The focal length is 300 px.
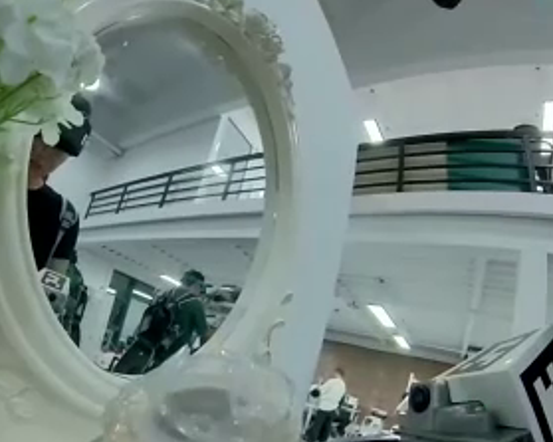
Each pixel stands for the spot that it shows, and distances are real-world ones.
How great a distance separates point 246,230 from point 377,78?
2.791m

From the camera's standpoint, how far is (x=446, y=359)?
5.488m

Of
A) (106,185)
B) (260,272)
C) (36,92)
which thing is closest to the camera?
(36,92)

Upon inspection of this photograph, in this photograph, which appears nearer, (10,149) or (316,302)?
(10,149)

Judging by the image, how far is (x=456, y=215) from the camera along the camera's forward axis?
9.510 feet

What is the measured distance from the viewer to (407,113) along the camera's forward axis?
448.7 cm

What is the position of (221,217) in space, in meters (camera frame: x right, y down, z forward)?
(-0.734, -0.069, 4.112)

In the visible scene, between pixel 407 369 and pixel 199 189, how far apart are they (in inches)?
205.56

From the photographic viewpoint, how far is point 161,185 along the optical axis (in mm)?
4838

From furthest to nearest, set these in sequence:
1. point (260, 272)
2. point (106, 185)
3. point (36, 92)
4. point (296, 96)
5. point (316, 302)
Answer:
point (106, 185) > point (316, 302) > point (296, 96) > point (260, 272) > point (36, 92)

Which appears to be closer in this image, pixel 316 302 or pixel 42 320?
pixel 42 320

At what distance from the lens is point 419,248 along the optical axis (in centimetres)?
314.7

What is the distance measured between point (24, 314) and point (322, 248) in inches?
28.87

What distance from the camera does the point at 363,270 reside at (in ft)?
14.514

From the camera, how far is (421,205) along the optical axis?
308.4 centimetres

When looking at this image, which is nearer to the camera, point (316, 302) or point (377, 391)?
point (316, 302)

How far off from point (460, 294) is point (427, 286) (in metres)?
0.491

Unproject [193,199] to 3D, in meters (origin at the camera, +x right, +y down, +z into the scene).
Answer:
(-1.224, -0.364, 4.535)

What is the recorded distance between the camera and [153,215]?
4.627 metres

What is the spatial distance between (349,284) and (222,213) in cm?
236.0

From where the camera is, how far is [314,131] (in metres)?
0.787

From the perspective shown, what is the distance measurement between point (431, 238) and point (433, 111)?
220.6 cm

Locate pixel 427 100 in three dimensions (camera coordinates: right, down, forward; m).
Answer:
(2.064, -1.706, 4.255)
